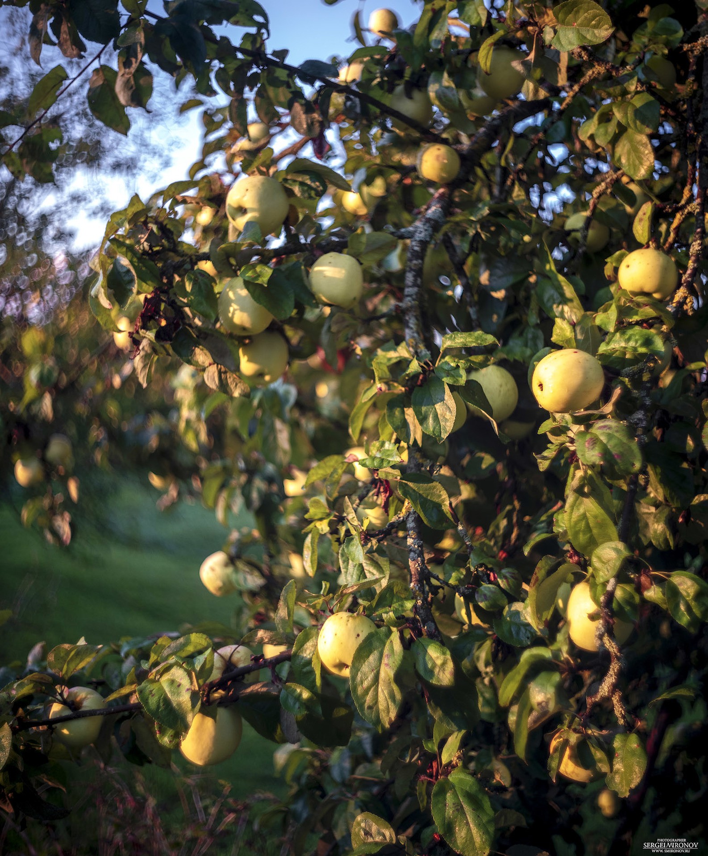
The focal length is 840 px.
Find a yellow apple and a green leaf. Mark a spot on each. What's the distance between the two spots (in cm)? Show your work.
Yellow apple: at (568, 381), depth ≈ 81.4 cm
Green leaf: at (377, 678), depth ≈ 78.3 cm
Gap across the image ≈ 33.5 cm
Depth gap = 81.4 − 78.3 = 3.1 cm
Total distance = √(gap across the image² + depth gap²) = √(33.5² + 3.1²) = 33.6 cm
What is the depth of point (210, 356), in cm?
105.8
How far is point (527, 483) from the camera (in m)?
1.182
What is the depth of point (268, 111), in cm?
113.0
